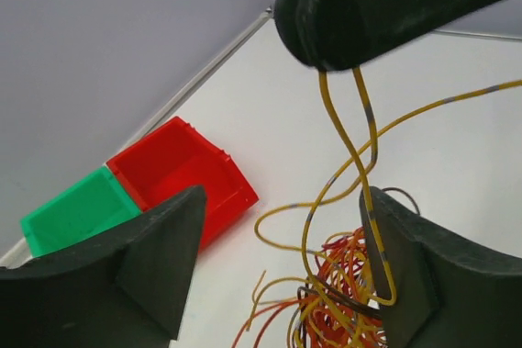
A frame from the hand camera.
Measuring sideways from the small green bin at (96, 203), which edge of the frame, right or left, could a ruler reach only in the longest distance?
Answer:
Right
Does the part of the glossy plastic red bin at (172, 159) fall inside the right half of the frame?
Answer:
No
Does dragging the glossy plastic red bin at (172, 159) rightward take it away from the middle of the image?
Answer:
No
